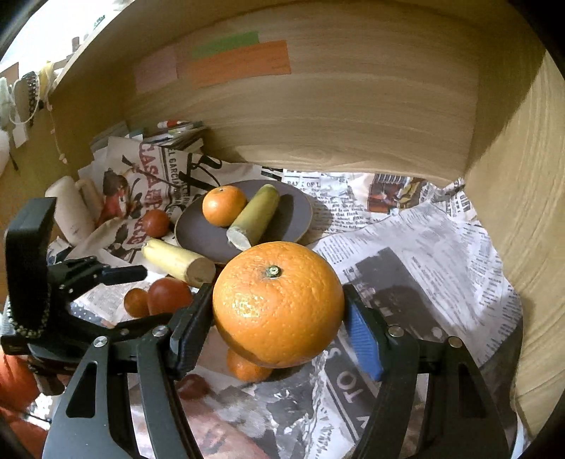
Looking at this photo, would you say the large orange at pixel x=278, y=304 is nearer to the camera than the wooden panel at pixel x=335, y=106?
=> yes
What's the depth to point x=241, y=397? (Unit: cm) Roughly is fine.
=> 13 cm
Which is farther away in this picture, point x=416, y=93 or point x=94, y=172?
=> point x=94, y=172
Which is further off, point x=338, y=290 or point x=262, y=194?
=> point x=262, y=194
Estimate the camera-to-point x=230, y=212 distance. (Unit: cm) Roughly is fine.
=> 28 cm
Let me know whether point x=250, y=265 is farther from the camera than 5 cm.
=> yes
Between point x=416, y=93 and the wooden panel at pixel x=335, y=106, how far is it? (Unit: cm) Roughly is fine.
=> 13 cm
